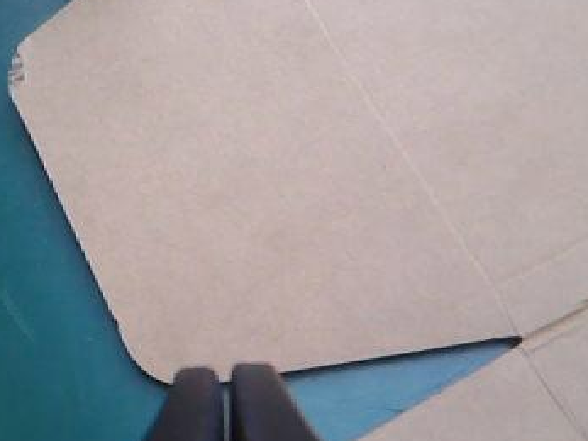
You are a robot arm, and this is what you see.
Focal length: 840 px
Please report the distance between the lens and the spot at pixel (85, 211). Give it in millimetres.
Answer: It's 245 millimetres away.
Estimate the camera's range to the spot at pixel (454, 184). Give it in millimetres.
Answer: The depth is 253 millimetres.
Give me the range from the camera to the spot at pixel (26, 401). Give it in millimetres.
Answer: Somewhere near 225 millimetres.
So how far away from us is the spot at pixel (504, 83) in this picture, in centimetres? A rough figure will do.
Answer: 26 centimetres or so.
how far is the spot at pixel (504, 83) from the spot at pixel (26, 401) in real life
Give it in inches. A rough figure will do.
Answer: About 7 inches.
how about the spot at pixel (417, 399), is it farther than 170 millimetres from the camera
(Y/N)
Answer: Y
